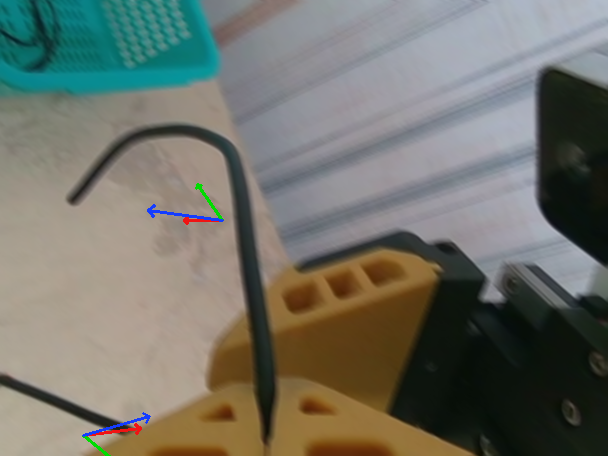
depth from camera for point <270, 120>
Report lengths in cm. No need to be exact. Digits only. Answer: 79
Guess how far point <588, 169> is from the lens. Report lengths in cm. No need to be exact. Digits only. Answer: 12
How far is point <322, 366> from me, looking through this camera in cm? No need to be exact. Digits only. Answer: 16
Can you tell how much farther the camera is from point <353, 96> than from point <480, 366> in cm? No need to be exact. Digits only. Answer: 56
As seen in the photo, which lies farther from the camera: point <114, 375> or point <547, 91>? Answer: point <114, 375>
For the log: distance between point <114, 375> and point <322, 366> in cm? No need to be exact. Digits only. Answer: 36
